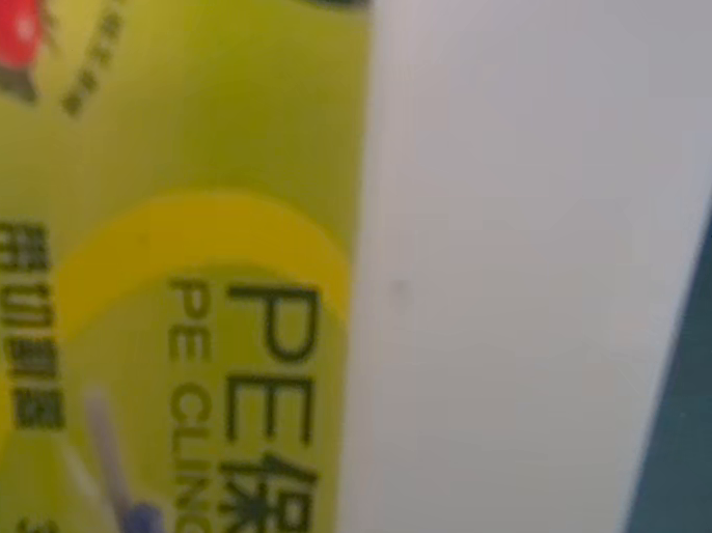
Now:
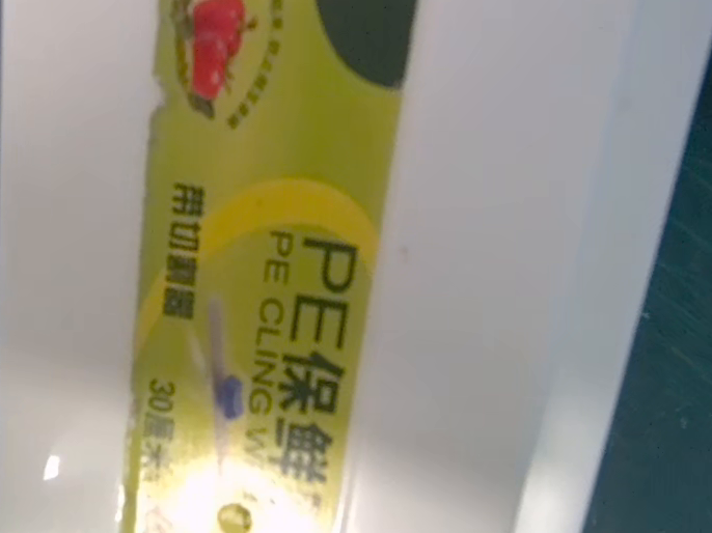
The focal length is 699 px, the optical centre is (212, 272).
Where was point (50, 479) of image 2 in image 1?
moved
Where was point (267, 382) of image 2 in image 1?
moved
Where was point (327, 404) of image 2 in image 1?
moved
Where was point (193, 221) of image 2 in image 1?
moved
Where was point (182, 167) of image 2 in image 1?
moved
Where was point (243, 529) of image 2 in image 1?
moved
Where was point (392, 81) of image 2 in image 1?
moved
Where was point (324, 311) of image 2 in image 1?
moved
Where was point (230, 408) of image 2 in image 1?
moved
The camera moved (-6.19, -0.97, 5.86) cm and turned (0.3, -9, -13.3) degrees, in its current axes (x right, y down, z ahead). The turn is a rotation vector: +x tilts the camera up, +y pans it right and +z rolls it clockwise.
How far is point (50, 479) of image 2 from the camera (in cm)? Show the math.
Same point in image 1: it moved, so can't triangulate
Depth by eye ≈ 10.3 cm
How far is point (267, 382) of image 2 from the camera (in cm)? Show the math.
Same point in image 1: it moved, so can't triangulate
Depth by eye ≈ 9.2 cm
